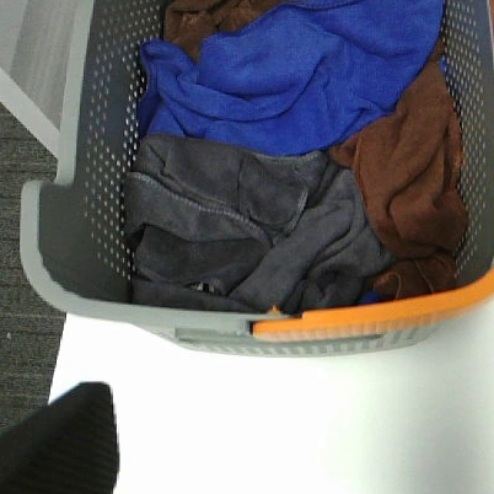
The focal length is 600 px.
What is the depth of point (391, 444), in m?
0.462
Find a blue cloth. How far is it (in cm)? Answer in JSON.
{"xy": [290, 84], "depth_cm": 49.3}
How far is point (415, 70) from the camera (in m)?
0.483
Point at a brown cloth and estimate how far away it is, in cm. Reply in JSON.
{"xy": [194, 16], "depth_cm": 50.5}
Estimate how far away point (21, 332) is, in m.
1.222
